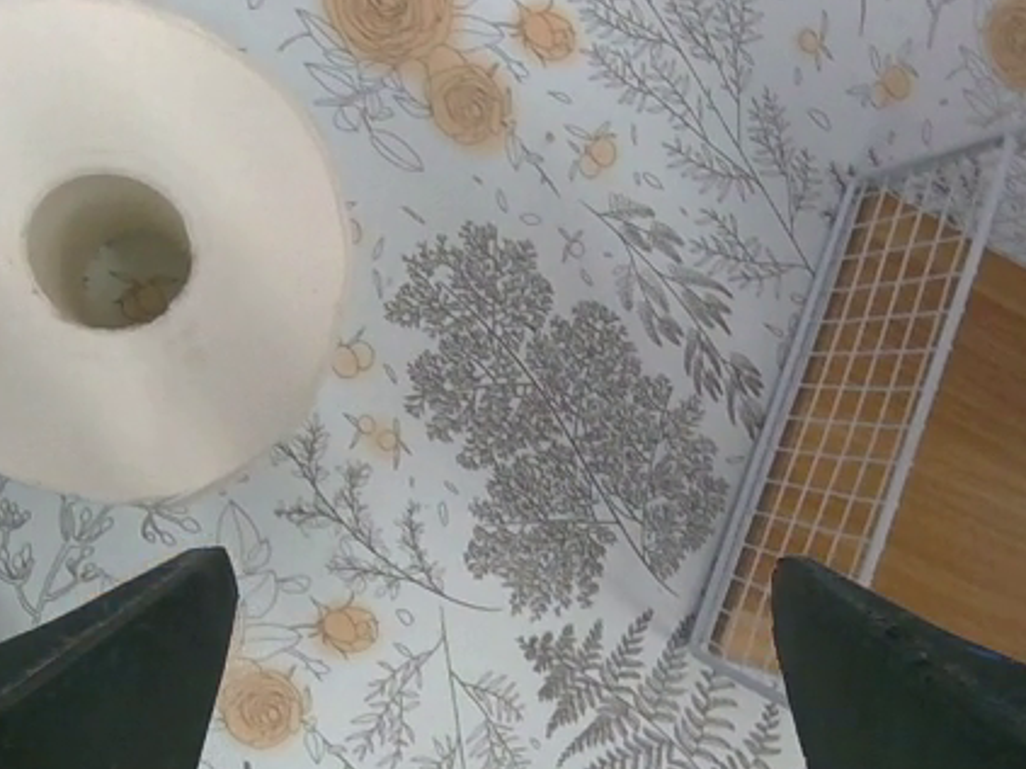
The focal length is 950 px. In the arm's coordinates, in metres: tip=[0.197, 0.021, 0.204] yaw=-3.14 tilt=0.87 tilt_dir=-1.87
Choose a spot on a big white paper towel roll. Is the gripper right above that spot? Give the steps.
Big white paper towel roll: pixel (59, 231)
Spot straight below the gripper: (321, 487)
Gap right in the image ~ -0.073 m
Gap up in the image ~ 0.067 m
Image right, in the arm's axes = (cos(yaw), sin(yaw)) = (cos(-3.14), sin(-3.14)) = (-1.000, -0.002)
Image up, in the arm's axes = (-sin(yaw), cos(yaw)) = (0.002, -1.000)
Move = gap right * image right + gap up * image up = -0.073 * (-1.000, -0.002) + 0.067 * (0.002, -1.000) = (0.073, -0.067) m
New position = tip + move = (0.197, 0.021) + (0.073, -0.067) = (0.270, -0.046) m
Length of the move = sqrt(0.073**2 + (-0.067)**2) = 0.099 m
Lined up (within 0.02 m)? 0.099 >= 0.02, so no
